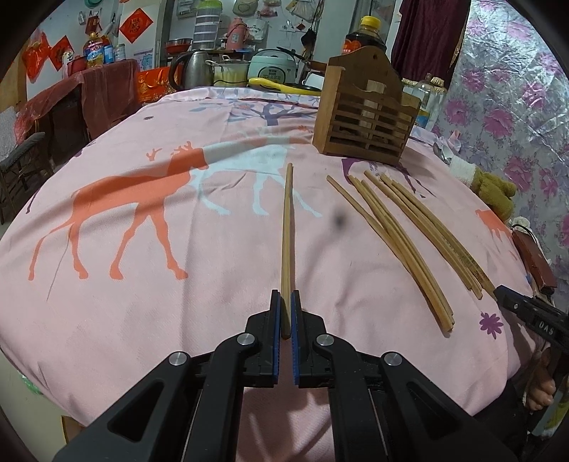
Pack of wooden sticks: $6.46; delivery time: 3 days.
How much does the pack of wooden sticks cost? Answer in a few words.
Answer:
$6.46
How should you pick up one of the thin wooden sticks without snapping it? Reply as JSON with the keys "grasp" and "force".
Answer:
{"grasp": "pinch across its narrow width near the middle", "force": "gentle"}
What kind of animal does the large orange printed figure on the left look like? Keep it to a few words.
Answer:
A giraffe
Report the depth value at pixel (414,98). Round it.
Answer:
Around 25 centimeters.
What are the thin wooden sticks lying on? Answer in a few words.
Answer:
A table with a pink cloth
